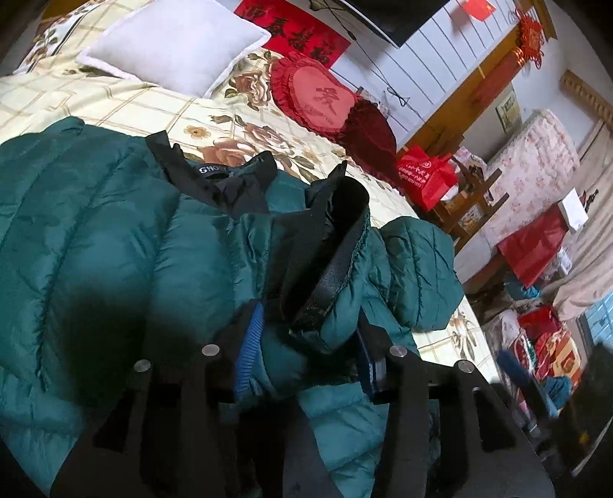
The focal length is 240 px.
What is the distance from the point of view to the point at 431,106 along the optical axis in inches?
38.90

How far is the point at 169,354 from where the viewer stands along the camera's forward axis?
97 mm

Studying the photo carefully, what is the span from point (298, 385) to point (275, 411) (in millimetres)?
29

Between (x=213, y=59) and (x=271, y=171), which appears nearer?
(x=271, y=171)

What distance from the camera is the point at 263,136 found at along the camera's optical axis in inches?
17.17

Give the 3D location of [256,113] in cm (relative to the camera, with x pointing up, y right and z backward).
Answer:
(41.1, -14.0, -61.1)

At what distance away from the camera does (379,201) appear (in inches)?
23.92

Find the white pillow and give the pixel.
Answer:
(179, 50)

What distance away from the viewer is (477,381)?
5.4 cm

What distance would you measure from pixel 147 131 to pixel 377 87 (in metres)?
1.052

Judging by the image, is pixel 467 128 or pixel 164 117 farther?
pixel 467 128

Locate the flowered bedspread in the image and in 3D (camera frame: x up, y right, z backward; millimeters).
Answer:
(127, 107), at (230, -282, -244)

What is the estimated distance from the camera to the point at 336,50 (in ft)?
2.316

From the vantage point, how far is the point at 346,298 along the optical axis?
9.7 cm

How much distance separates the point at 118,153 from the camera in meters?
0.151

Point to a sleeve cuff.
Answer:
(326, 268)

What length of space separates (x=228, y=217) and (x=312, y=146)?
19.25 inches

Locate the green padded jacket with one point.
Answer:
(95, 229)

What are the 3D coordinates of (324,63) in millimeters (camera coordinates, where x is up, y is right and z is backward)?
(786, 88, -751)

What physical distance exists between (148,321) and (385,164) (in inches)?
44.73

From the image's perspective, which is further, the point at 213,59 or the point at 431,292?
the point at 213,59
